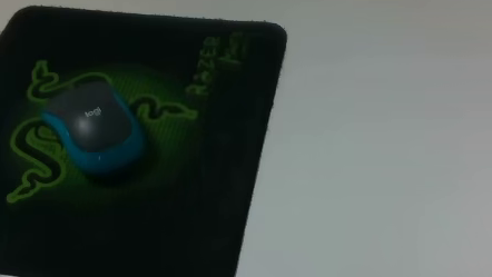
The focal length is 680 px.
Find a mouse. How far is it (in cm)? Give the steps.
Position in the image: (101, 135)
Edge pixels: (69, 89), (125, 168)
Apparent size = sqrt((125 - 69)**2 + (168 - 89)**2) = 97 px
Actual size ~ 7.1 cm
Distance = focal length * actual size / apparent size = 680 * 7.1 / 97 = 49.8 cm
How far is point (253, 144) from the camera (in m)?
0.493
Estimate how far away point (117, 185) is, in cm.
47.7
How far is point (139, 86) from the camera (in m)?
0.539
